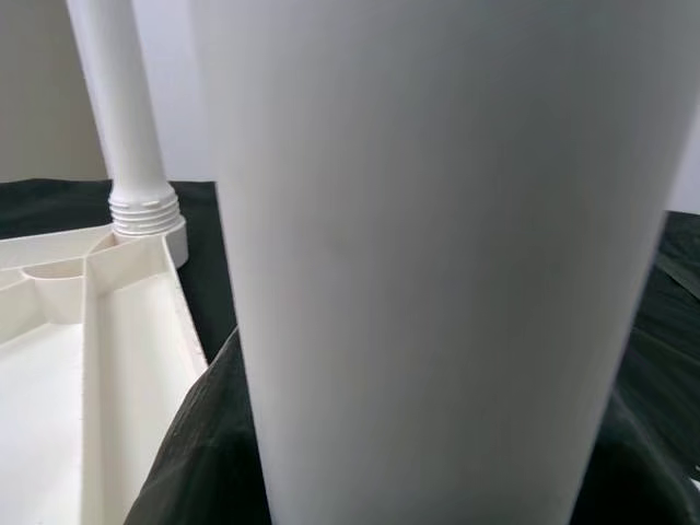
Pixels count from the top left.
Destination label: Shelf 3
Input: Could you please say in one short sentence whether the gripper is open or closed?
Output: I can't tell, because the gripper's jaws aren't clearly visible.
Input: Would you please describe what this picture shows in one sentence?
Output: A large, smooth, pale grey tapered cylinder fills the foreground, with a white plastic piece with a post standing at its corner on the left and dark fabric behind.
Input: The point at (151,254) — depth? Use centimetres. Format: JSON
Output: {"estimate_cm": 34.3}
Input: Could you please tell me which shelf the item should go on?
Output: Shelf 3
Input: Camera-to-held leg located at (439,252) range? Use centimetres. Format: JSON
Output: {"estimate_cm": 4.5}
Input: how far away is the held leg located at (439,252) from the point at (639,217)
Use centimetres. Format: JSON
Output: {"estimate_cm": 2.6}
Input: how far apart the point at (124,92) and the point at (151,254)
Use centimetres. Format: JSON
Output: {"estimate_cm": 12.1}
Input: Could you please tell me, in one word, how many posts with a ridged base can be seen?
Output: One
